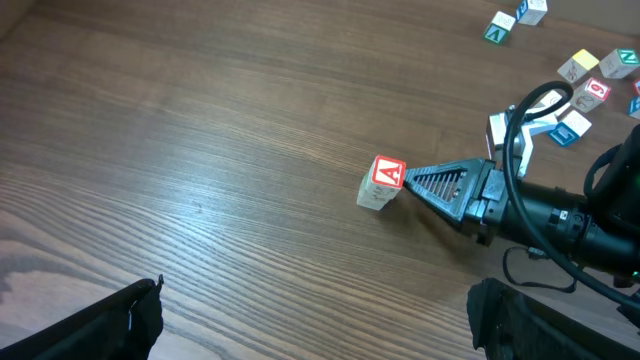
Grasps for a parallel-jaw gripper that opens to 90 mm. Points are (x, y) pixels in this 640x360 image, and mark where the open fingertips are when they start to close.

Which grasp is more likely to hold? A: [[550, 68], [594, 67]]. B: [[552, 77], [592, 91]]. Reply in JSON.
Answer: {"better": "A", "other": "slips"}

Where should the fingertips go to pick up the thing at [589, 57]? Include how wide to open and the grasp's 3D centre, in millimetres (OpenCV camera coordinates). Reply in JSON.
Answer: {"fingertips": [[553, 64], [593, 76]], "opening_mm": 59, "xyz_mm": [380, -166, 482]}

